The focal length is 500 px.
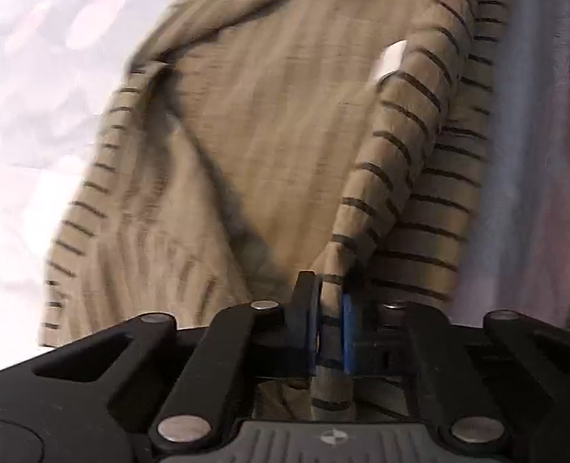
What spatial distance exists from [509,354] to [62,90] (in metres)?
0.418

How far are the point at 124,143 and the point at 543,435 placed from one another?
0.241 m

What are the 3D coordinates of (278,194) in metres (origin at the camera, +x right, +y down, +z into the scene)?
(-0.003, -0.016, 0.221)

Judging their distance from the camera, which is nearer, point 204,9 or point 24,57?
point 204,9

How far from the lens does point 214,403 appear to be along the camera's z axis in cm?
7.0

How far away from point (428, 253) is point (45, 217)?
0.292 m

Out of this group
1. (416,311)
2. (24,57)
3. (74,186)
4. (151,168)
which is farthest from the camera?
(24,57)

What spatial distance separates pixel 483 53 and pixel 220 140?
13.2cm

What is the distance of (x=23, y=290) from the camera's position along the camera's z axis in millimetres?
336

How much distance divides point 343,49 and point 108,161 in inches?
5.27

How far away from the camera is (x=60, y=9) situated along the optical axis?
46.0 centimetres

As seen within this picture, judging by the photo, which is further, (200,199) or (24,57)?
(24,57)

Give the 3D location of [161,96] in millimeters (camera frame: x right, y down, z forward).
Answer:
(-70, -74, 268)

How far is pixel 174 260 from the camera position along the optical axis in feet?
0.681

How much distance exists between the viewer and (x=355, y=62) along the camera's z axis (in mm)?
222

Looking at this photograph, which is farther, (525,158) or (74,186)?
(74,186)

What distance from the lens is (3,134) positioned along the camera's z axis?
426 mm

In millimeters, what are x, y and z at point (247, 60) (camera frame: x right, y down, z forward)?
(-20, -88, 250)

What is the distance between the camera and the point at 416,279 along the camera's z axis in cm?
16.9

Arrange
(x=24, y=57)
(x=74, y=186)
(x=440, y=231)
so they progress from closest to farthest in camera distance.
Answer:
(x=440, y=231), (x=74, y=186), (x=24, y=57)

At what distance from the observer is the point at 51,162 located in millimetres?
367

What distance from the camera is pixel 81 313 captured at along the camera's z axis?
0.211m

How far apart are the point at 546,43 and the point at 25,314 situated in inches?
14.90
